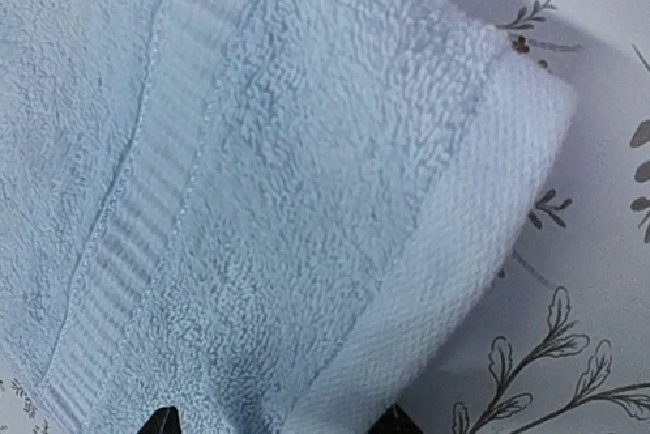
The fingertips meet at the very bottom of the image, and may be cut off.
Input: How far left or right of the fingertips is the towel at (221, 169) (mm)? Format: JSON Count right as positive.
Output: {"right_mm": -12}
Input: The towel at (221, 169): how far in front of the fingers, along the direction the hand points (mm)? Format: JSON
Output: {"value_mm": 26}
